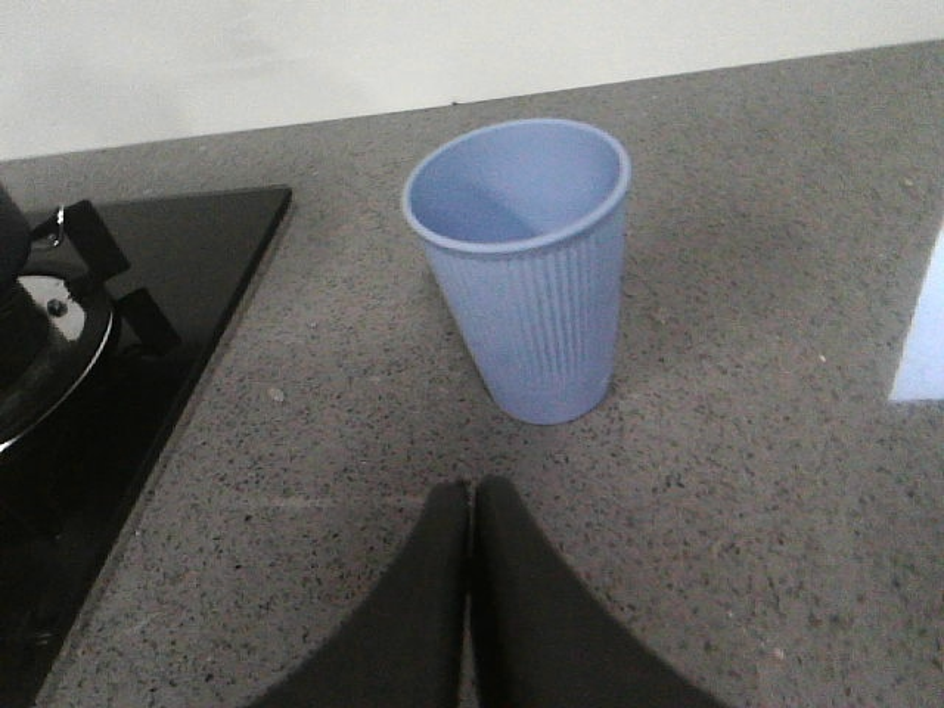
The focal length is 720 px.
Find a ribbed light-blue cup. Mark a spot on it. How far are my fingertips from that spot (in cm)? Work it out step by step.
Where the fingertips would meet: pixel (481, 534), depth ≈ 11.7 cm
Ribbed light-blue cup: pixel (516, 207), depth ≈ 30.7 cm
Ahead = object depth − fingertip depth = 30.7 − 11.7 = 19.0 cm
Right of the fingertips ≈ 1.6 cm
Down from the fingertips ≈ -8.8 cm
Distance = √(ahead² + right² + down²) = √(19.0² + 1.6² + (-8.8)²) = 21.0 cm
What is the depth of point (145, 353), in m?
0.387
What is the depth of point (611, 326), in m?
0.284
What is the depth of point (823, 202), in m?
0.384
